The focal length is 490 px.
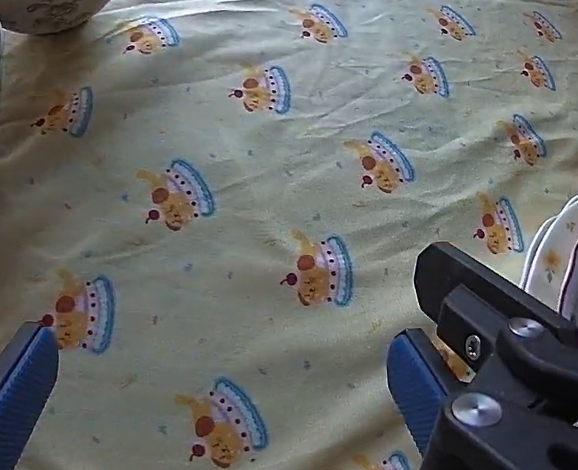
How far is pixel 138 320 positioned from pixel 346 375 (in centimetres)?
10.1

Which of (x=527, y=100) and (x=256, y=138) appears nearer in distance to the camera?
(x=256, y=138)

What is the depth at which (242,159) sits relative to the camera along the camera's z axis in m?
0.26

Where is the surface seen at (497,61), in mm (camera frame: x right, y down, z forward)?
(168, -131, 339)

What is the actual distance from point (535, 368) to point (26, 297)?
0.686ft

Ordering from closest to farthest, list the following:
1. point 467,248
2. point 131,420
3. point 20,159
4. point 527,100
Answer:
point 131,420 < point 20,159 < point 467,248 < point 527,100

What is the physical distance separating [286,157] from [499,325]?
18.3 centimetres

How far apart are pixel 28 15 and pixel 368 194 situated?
0.698ft

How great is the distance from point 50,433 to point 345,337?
0.14m

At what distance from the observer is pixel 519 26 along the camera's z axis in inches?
14.52

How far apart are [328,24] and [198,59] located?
100 mm

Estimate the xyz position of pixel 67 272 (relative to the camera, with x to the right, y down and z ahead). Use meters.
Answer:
(-0.105, 0.019, 0.214)

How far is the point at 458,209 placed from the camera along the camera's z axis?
0.891 ft

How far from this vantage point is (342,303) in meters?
0.24

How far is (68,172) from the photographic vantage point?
231 millimetres

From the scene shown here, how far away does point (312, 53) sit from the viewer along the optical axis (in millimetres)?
301

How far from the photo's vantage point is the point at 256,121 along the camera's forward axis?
10.64 inches

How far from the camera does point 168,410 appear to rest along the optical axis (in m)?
0.20

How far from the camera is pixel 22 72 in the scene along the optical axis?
0.835ft

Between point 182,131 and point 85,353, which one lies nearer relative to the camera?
point 85,353

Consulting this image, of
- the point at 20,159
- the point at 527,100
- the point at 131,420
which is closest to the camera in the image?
the point at 131,420

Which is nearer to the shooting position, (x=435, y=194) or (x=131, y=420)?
(x=131, y=420)

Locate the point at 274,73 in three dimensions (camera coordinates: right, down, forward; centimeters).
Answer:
(-0.8, -9.9, 28.8)
